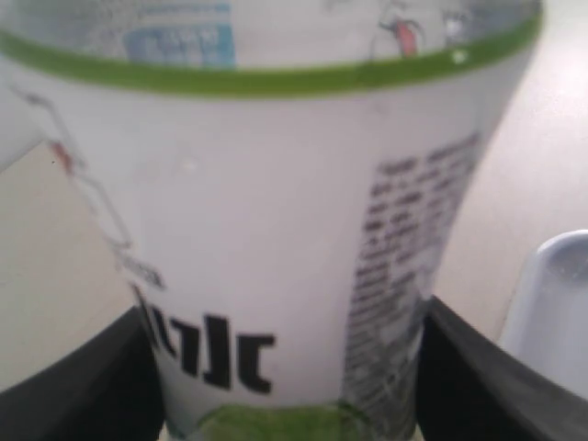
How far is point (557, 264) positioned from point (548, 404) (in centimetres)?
12.9

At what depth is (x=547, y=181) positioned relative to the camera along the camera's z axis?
22.9cm

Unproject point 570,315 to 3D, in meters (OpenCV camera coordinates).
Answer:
(0.102, 0.043, 0.168)

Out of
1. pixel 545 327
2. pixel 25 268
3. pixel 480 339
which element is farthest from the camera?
pixel 25 268

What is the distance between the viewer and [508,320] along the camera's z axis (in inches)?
6.74

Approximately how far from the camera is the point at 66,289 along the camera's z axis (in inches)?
9.32

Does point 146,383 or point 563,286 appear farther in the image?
point 563,286

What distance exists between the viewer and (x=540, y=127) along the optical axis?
26.2 cm

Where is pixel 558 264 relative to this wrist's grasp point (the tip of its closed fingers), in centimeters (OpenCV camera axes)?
(10.3, -0.7, 6.0)

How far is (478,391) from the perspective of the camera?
0.077m

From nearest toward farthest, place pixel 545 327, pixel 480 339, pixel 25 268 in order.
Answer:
pixel 480 339, pixel 545 327, pixel 25 268

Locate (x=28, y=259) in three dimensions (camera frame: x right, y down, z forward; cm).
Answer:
(-14.9, 3.4, 25.9)

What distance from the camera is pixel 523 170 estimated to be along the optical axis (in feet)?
0.784

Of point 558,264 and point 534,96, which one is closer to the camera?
point 558,264

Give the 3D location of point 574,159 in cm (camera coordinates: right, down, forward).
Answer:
(14.6, -2.1, 23.7)

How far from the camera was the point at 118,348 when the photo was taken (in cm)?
8.4

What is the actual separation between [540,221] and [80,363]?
0.200 metres

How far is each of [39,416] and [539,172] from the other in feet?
0.791

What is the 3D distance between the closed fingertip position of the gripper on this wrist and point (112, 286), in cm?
14.8

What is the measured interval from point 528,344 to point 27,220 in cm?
28.2

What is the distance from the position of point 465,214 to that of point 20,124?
30.2cm

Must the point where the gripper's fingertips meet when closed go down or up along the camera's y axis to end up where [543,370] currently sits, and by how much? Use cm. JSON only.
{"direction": "down", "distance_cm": 2.7}

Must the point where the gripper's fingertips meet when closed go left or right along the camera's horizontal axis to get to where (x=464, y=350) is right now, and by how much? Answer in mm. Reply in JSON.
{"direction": "right", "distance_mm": 31}

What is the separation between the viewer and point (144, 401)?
91 millimetres

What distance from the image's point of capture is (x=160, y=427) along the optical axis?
0.337ft

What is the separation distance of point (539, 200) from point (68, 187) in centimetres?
28.1

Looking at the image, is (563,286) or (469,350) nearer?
(469,350)
